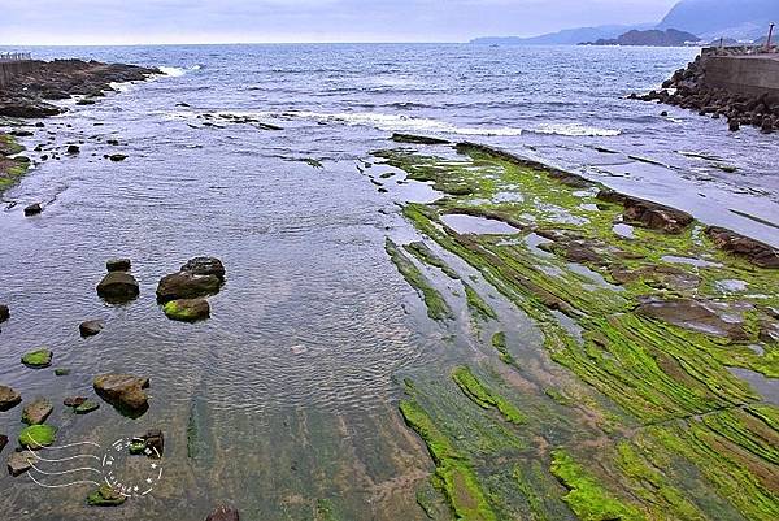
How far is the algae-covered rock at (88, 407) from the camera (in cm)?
850.8
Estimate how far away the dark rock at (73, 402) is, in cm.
861.7
